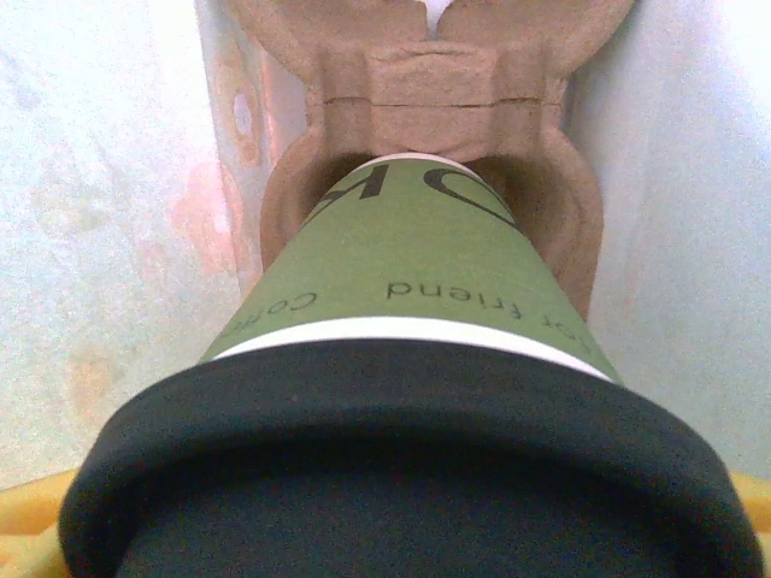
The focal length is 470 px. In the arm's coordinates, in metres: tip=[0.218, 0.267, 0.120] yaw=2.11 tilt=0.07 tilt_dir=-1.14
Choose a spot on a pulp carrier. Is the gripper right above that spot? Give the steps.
Pulp carrier: pixel (434, 72)
Where the gripper would land: (411, 259)
Offset right in the picture ~ 0.007 m
Offset up in the picture ~ 0.069 m
Picture right, in the arm's axes = (cos(yaw), sin(yaw)) = (cos(2.11), sin(2.11)) = (-0.513, 0.858)
Picture up, in the arm's axes = (-sin(yaw), cos(yaw)) = (-0.858, -0.513)
Move = offset right * picture right + offset up * picture up = 0.007 * (-0.513, 0.858) + 0.069 * (-0.858, -0.513) = (-0.063, -0.029) m
Target = tip + move = (0.218, 0.267) + (-0.063, -0.029) = (0.155, 0.238) m
Distance to move = sqrt((-0.063)**2 + (-0.029)**2) = 0.069 m
Lined up (within 0.02 m)? 0.069 >= 0.02, so no
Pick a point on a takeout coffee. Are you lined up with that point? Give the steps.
Takeout coffee: pixel (410, 253)
Where the gripper would land: (411, 259)
Offset right in the picture ~ 0.002 m
Offset up in the picture ~ 0.043 m
Picture right, in the arm's axes = (cos(yaw), sin(yaw)) = (cos(2.11), sin(2.11)) = (-0.513, 0.858)
Picture up, in the arm's axes = (-sin(yaw), cos(yaw)) = (-0.858, -0.513)
Move = offset right * picture right + offset up * picture up = 0.002 * (-0.513, 0.858) + 0.043 * (-0.858, -0.513) = (-0.038, -0.020) m
Target = tip + move = (0.218, 0.267) + (-0.038, -0.020) = (0.180, 0.247) m
Distance to move = sqrt((-0.038)**2 + (-0.020)**2) = 0.043 m
Lined up (within 0.02 m)? 0.043 >= 0.02, so no
